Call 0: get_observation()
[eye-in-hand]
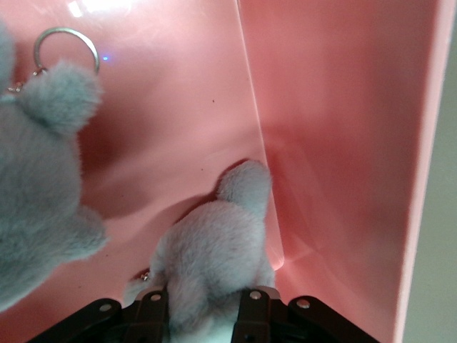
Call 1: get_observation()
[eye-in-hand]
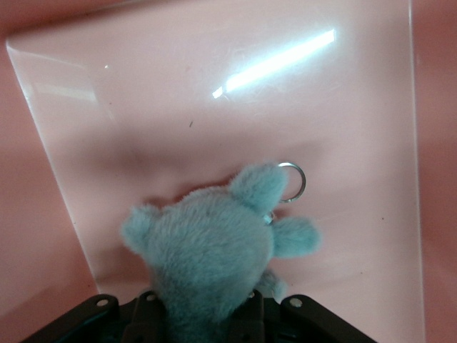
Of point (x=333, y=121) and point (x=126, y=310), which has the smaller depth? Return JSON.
{"answer": "point (x=126, y=310)"}
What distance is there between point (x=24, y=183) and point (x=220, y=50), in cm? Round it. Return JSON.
{"answer_cm": 13}
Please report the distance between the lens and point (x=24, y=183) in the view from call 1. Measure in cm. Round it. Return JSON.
{"answer_cm": 15}
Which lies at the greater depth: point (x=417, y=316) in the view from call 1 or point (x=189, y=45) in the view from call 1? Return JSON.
{"answer": "point (x=417, y=316) in the view from call 1"}
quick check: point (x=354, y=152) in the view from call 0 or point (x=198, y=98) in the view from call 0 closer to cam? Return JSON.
{"answer": "point (x=354, y=152) in the view from call 0"}
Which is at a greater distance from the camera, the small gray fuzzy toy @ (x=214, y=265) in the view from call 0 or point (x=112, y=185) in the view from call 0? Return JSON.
{"answer": "point (x=112, y=185) in the view from call 0"}
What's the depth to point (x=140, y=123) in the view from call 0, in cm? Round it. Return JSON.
{"answer_cm": 14}
